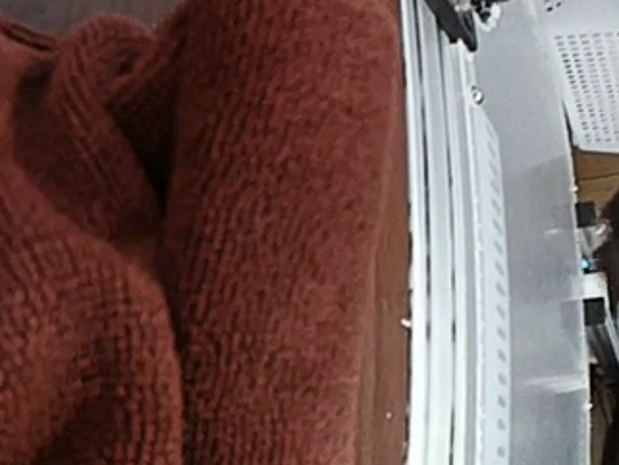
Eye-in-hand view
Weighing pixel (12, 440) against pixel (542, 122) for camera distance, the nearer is pixel (12, 440).
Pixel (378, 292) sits 193 millimetres from the camera.
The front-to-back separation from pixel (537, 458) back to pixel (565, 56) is 298 millimetres.
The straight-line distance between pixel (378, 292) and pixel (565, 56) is 585 millimetres.
